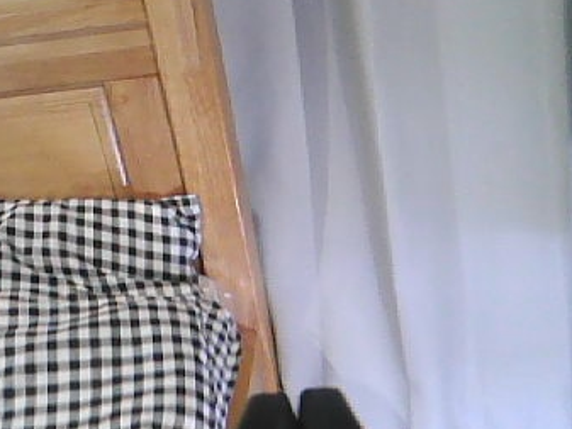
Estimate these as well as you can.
So how far away from us is the surface at (260, 287) in this picture? 1077 millimeters
does the surface at (165, 155) sit closer to the lens than the surface at (291, 395) does
Reply YES or NO. YES
In this picture, how far from the camera is the surface at (53, 275)? 946 millimeters
Give the depth of the surface at (543, 109) relative to the camera. 1014 millimeters
what is distance of the surface at (182, 241) to the camera 988 millimeters
So how far away from us is the surface at (543, 407) in this picture? 1157 millimeters
